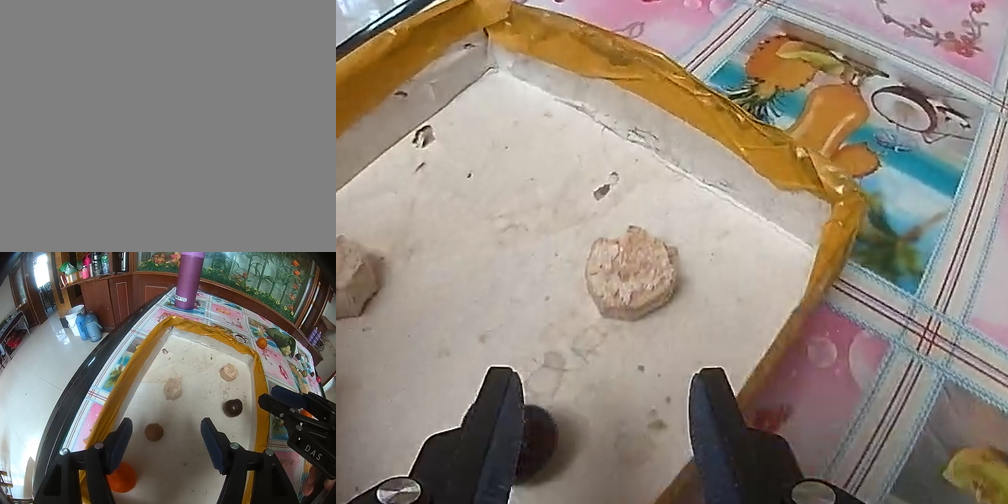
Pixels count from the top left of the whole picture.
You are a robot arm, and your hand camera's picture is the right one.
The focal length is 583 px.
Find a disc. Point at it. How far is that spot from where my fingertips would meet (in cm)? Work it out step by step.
Where the fingertips would meet: pixel (604, 393), depth: about 12.9 cm
Disc: pixel (631, 276), depth: about 17.9 cm
Forward = object depth - fingertip depth = 17.9 - 12.9 = 5.0 cm
Right of the fingertips: about 0.9 cm
Down from the fingertips: about -2.3 cm
Total distance = sqrt(forward^2 + right^2 + down^2) = sqrt(5.0^2 + 0.9^2 + (-2.3)^2) = 5.6 cm
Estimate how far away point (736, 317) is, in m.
0.181
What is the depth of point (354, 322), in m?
0.194
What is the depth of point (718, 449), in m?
0.086
